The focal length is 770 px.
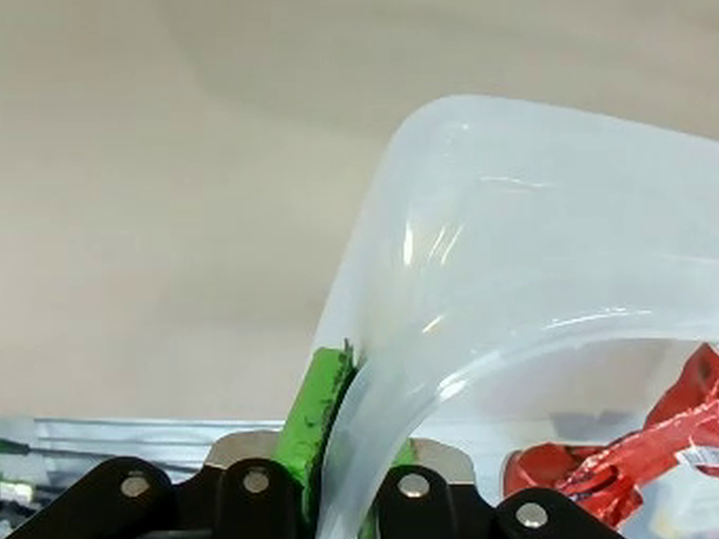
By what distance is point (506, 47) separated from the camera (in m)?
0.303

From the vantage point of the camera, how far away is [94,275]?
1.164ft

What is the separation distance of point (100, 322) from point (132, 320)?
0.017 m

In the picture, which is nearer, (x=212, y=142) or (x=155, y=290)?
(x=212, y=142)

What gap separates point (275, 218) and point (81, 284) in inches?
4.02

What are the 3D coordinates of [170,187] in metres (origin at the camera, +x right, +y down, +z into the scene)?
(-0.082, -0.036, 0.326)

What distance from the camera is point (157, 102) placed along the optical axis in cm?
29.7

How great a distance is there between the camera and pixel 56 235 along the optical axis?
335 millimetres

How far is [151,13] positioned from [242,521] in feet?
0.731

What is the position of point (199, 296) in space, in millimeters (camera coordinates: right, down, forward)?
(-79, 14, 373)

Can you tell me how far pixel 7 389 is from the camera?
0.404m

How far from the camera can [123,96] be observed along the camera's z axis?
0.292 meters

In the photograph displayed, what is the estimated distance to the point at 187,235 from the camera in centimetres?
34.6

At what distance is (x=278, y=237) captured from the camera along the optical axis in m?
0.354

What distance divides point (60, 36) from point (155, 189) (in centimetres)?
8.1
